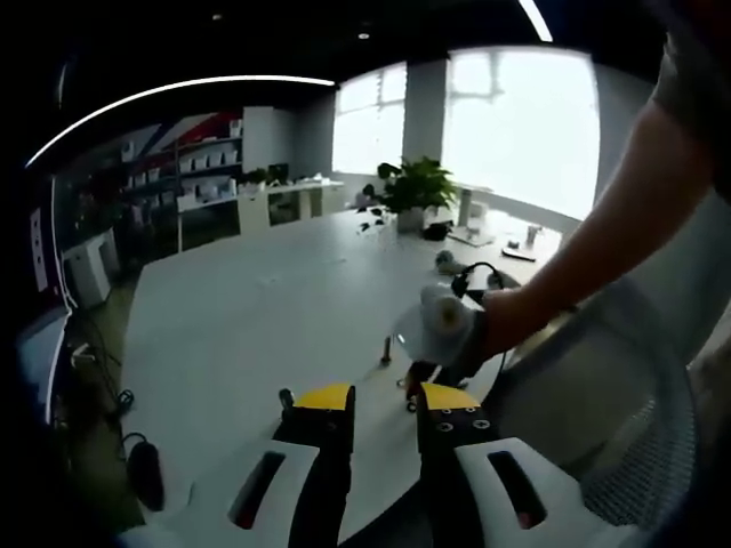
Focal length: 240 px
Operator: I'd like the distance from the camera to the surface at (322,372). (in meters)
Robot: Approx. 0.373 meters
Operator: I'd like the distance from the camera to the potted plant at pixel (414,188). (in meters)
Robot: Approx. 0.999 meters
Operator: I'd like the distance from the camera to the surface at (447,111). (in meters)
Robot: Approx. 2.444 meters
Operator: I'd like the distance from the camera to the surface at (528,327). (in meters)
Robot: Approx. 0.216 meters
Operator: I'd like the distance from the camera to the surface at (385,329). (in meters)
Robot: Approx. 0.484 meters
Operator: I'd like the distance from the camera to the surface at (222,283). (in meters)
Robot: Approx. 0.614 meters
